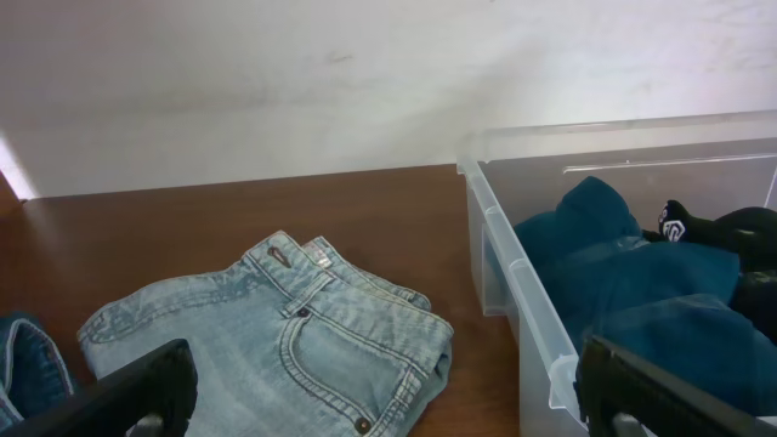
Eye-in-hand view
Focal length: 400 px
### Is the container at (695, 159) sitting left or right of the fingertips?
right

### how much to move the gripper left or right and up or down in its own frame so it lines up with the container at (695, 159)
right 10.9 in, down 1.4 in

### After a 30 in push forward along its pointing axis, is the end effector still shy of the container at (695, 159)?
no

